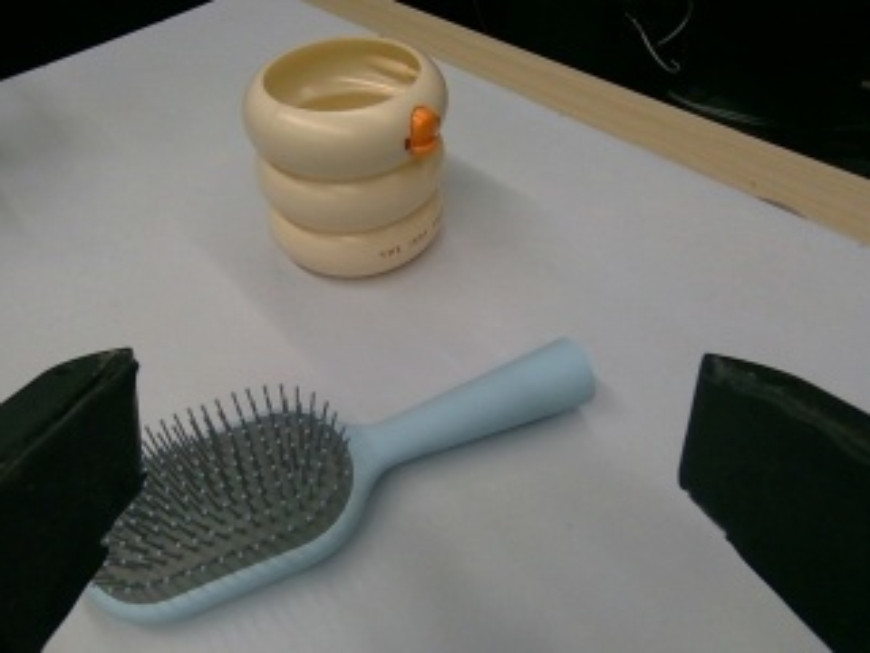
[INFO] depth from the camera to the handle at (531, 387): 25.1 cm
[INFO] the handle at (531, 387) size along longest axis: 10.3 cm
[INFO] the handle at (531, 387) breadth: 2.3 cm
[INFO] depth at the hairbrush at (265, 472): 23.6 cm
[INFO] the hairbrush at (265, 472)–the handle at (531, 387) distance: 11.6 cm
